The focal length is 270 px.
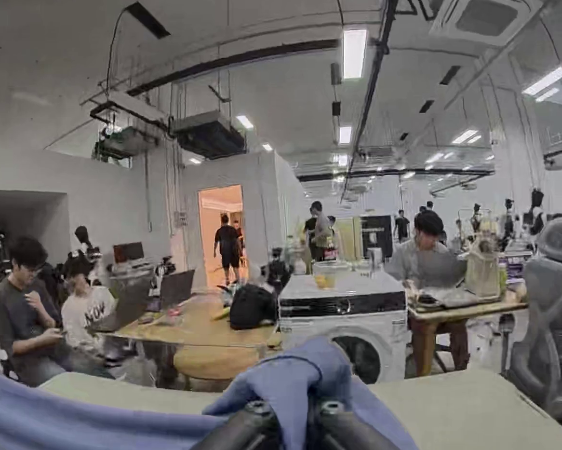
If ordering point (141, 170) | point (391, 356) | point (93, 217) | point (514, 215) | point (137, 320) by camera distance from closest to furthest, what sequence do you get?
point (391, 356)
point (137, 320)
point (514, 215)
point (93, 217)
point (141, 170)

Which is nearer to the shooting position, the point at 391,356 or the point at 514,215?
the point at 391,356

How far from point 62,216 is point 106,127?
200.6 cm

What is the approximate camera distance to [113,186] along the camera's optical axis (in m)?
5.237

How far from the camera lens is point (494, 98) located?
4648 millimetres

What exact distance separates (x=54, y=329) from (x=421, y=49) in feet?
24.921

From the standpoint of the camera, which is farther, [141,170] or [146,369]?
[141,170]

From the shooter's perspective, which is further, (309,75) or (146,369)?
(309,75)

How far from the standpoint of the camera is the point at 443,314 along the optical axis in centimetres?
101.7

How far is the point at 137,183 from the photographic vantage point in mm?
5928

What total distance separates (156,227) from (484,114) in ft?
27.053

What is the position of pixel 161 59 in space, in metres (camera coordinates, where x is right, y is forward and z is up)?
(-2.564, 5.015, 3.693)

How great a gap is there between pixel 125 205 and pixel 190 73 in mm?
3282

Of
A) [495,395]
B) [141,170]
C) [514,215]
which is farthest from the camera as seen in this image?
[141,170]

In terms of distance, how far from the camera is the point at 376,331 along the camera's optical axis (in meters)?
1.110

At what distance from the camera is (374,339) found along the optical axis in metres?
1.113

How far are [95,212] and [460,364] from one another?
19.673 feet

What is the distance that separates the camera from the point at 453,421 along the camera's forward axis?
53.4 cm

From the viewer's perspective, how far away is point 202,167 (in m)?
6.482

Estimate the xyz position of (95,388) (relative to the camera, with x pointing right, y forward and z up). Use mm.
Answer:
(-829, 864, -665)

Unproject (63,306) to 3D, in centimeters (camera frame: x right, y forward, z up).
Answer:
(-156.1, 149.1, -49.9)

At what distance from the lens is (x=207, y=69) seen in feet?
12.029

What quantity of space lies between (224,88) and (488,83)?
641.5cm
